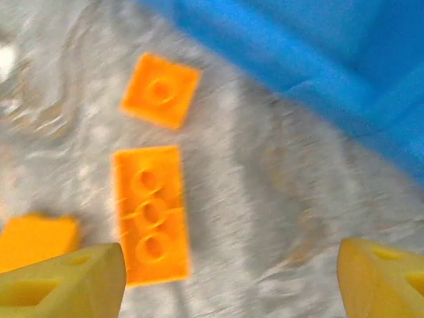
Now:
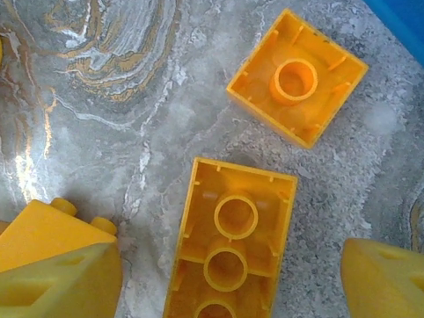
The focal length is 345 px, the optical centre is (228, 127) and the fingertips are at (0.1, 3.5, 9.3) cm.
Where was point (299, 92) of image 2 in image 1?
[166, 97]
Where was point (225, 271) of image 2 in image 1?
[150, 217]
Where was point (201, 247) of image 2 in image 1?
[132, 207]
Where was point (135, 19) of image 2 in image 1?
[52, 82]
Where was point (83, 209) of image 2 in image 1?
[48, 216]
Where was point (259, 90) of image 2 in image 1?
[141, 103]
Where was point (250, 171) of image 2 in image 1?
[148, 150]
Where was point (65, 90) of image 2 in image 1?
[14, 141]
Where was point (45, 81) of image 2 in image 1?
out of view
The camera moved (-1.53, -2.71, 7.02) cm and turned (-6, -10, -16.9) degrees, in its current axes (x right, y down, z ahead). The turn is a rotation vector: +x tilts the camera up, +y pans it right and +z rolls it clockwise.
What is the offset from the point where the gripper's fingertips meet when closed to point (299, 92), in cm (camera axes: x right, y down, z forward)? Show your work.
Same point in image 1: (166, 97)
Lens distortion: small
With the camera's turn undone = (166, 97) rotated by (6, 10, 16.9) degrees = (242, 53)
Disparity in x = 242 - 299 = -57 px
Pixels from centre = 242 - 228 = 14 px
Depth = (focal length * move right - pixels from centre * move ahead) / disparity = (345 * (-1.53) - 14 * 7.02) / (-57) = (-527.85 - 98.28) / (-57) = -626.13 / (-57) = 11.0 cm
Right of the camera = (x - centre x) * depth / focal length = (299 - 228) * 11.0 / 345 = 2.3 cm
Down from the camera = (y - centre y) * depth / focal length = (92 - 127) * 11.0 / 345 = -1.1 cm
Offset = (right, down, depth) - fingertips = (2.3, -1.1, 11.0) - (0.1, 3.5, 9.3) = (2.2, -4.6, 1.7) cm
Would the fingertips close on that exact spot? no
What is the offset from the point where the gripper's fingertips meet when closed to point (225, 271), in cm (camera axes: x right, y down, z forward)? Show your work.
Same point in image 1: (150, 217)
Lens distortion: small
With the camera's turn undone = (150, 217) rotated by (6, 10, 16.9) degrees = (195, 161)
Disparity in y = 161 - 271 = -110 px
Pixels from centre = 161 - 127 = 34 px
Depth = (focal length * move down - pixels from centre * move ahead) / disparity = (345 * (-2.71) - 34 * 7.02) / (-110) = (-934.95 - 238.68) / (-110) = -1173.63 / (-110) = 10.7 cm
Right of the camera = (x - centre x) * depth / focal length = (225 - 228) * 10.7 / 345 = -0.1 cm
Down from the camera = (y - centre y) * depth / focal length = (271 - 127) * 10.7 / 345 = 4.5 cm
Offset = (right, down, depth) - fingertips = (-0.1, 4.5, 10.7) - (0.1, 3.5, 9.3) = (-0.2, 1.0, 1.4) cm
Would the fingertips close on that exact spot? maybe
